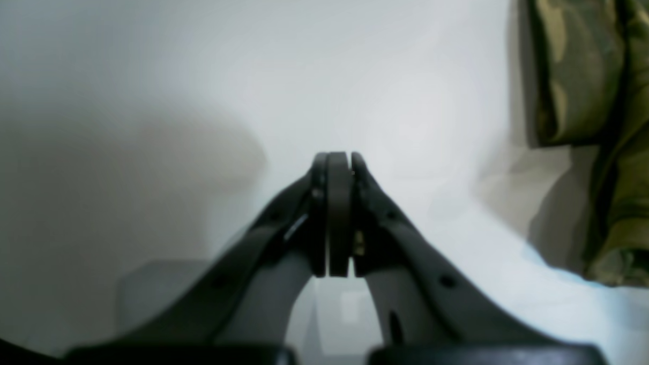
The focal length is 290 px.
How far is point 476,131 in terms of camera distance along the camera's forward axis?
0.16m

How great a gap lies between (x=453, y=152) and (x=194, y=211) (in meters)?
0.14

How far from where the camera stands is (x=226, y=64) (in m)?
0.17

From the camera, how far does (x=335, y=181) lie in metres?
0.10

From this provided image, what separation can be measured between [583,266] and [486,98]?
10.4cm

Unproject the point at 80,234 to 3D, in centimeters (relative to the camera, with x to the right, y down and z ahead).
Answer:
(-12.9, 2.8, 15.8)

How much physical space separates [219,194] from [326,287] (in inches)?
2.95

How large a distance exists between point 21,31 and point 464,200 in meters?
0.27

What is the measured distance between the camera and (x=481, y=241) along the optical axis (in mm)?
151

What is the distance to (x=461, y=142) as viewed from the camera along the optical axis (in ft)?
0.52

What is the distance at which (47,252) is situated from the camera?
15.7cm

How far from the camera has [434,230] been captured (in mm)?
153

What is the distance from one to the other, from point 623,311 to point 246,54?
0.25 metres

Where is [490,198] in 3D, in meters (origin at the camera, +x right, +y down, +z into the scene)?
(0.090, 0.009, 0.154)

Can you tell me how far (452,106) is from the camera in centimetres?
15.9

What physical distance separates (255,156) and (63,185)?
0.343ft

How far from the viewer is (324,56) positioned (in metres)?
0.16

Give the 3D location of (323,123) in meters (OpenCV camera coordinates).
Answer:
(0.000, -0.032, 0.160)
